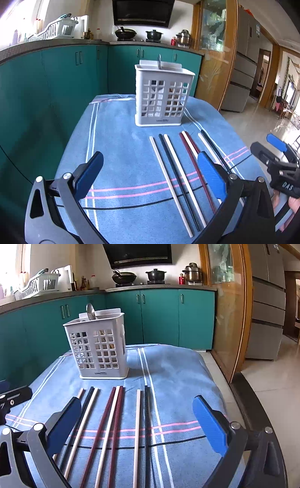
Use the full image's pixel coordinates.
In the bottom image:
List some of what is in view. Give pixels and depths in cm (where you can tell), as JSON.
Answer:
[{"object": "spoon", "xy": [90, 311], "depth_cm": 29.9}, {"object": "white basket", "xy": [97, 352], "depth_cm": 30.8}, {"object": "fridge", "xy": [266, 292]}]

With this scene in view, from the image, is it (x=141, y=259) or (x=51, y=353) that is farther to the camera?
(x=141, y=259)

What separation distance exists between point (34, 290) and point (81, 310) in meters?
0.468

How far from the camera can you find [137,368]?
1.266 feet

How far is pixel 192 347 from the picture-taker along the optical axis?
1605 millimetres

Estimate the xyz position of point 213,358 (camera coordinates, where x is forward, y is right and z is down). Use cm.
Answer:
(147.5, 75.1, -8.4)

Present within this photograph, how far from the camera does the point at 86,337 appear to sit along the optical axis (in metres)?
0.286

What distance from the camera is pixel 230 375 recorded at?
3.452ft

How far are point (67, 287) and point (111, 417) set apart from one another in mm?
1159

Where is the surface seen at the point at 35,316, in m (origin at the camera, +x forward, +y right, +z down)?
(0.537, -0.646, -0.278)

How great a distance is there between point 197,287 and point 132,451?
5.026ft

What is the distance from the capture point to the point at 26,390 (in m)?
0.115

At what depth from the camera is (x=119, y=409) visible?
25.4 centimetres

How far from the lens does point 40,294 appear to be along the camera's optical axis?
0.610 m

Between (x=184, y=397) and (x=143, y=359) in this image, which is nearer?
(x=184, y=397)

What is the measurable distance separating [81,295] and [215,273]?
148.3cm

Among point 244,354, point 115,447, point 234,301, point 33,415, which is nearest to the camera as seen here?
point 115,447

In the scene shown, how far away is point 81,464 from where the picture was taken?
147 mm
